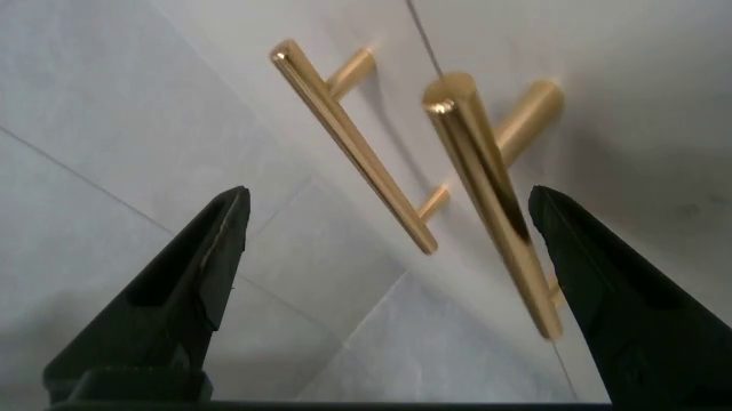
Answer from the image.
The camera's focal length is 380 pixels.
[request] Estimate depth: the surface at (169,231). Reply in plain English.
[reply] 64.8 cm or so.
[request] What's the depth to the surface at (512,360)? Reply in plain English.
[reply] The surface at (512,360) sits about 69.4 cm away.
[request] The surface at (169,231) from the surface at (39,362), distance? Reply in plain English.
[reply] ~32.0 cm
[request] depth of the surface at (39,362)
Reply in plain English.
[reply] The surface at (39,362) sits about 64.4 cm away.
